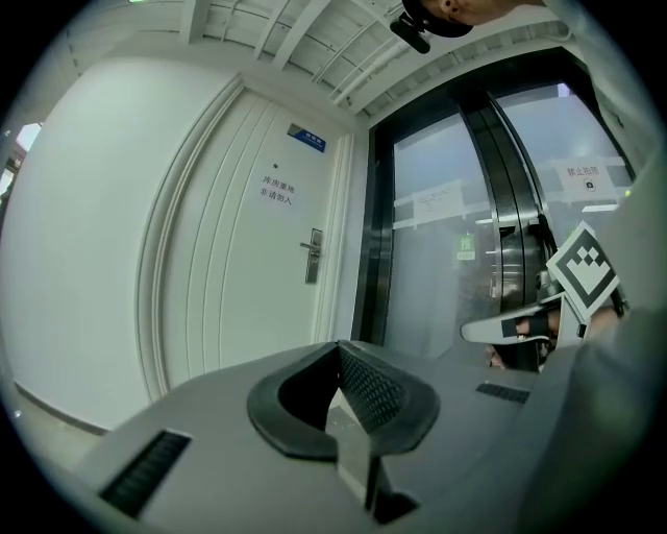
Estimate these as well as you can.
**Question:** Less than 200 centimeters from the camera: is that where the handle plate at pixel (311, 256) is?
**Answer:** yep

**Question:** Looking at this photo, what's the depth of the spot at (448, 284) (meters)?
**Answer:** Estimated at 0.734 meters.

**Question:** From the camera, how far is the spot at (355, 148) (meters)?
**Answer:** It's 1.150 meters away.

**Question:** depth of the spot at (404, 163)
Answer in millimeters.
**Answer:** Estimated at 1066 millimeters.

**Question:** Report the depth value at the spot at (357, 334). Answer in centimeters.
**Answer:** Roughly 102.5 centimeters from the viewpoint.

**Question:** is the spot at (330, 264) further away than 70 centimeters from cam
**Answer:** yep

